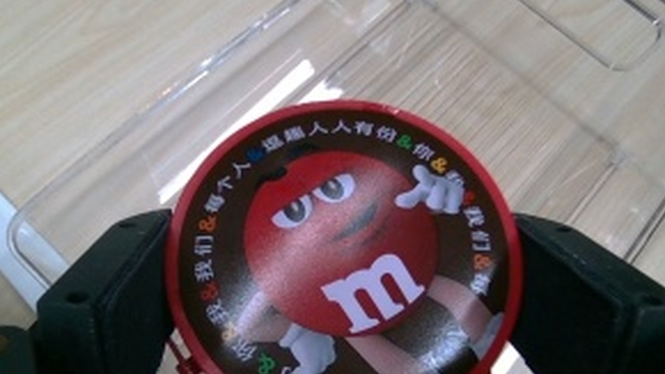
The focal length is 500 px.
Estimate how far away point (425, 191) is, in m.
0.09
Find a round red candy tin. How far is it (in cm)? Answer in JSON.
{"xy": [342, 251], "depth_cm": 8.8}
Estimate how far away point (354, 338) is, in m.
0.08
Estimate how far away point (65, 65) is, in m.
0.26
